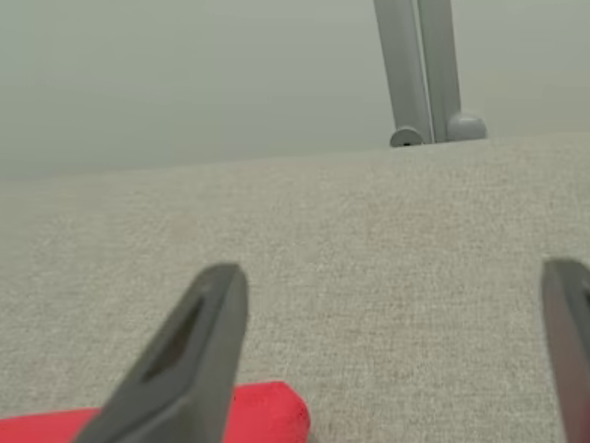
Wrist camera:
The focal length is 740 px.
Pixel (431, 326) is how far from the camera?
about 29.8 cm

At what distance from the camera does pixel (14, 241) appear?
about 44.9 cm

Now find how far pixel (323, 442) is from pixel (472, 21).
about 55.3 cm

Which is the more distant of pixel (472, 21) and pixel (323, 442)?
pixel (472, 21)

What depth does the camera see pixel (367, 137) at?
about 79.2 cm

